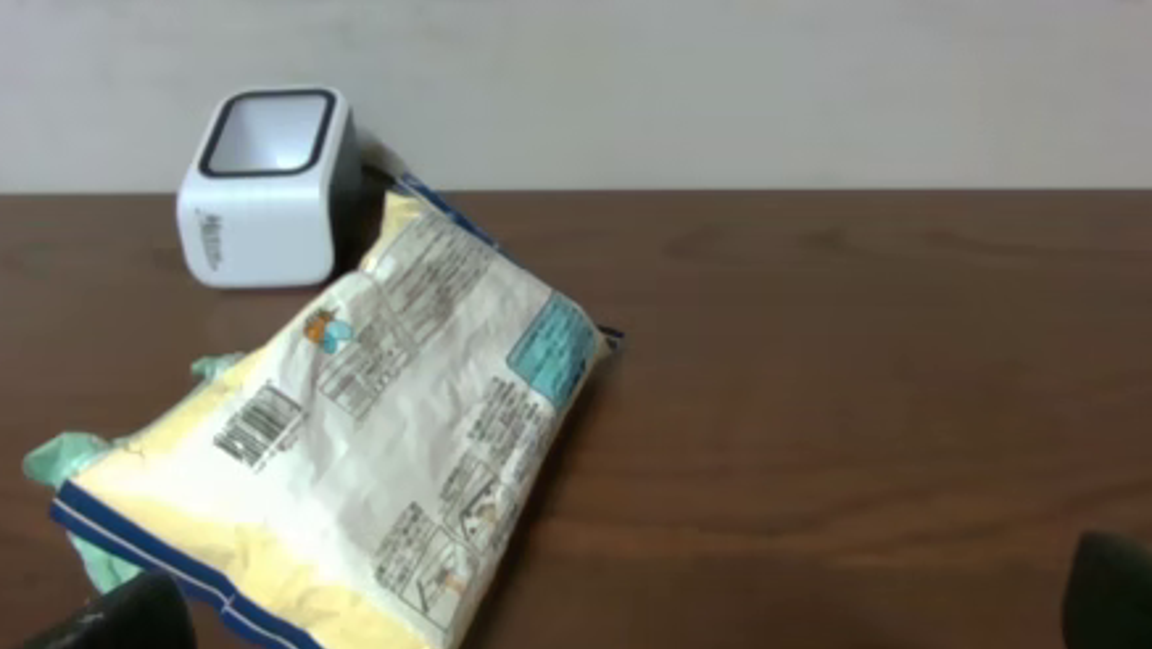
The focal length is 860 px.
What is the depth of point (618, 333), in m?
0.44
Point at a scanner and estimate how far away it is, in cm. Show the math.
Position in the image: (264, 183)
Edge pixels: (180, 188), (362, 188)
Apparent size = 362 - 180 = 182 px
Actual size: about 10.5 cm
Depth = focal length * actual size / apparent size = 860 * 10.5 / 182 = 49.6 cm
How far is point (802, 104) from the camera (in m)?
0.57
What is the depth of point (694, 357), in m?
0.43
